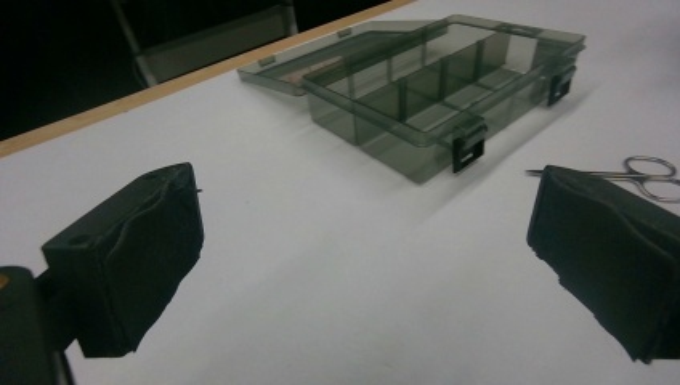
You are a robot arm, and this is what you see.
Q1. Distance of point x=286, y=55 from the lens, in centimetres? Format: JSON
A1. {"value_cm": 41.7}

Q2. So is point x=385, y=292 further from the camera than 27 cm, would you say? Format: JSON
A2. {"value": false}

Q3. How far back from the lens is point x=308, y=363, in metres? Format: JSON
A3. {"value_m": 0.151}

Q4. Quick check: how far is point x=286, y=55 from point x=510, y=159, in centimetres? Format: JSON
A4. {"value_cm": 29.1}

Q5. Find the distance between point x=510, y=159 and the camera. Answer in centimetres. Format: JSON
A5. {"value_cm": 24.1}

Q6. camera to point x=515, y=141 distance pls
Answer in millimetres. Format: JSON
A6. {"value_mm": 255}

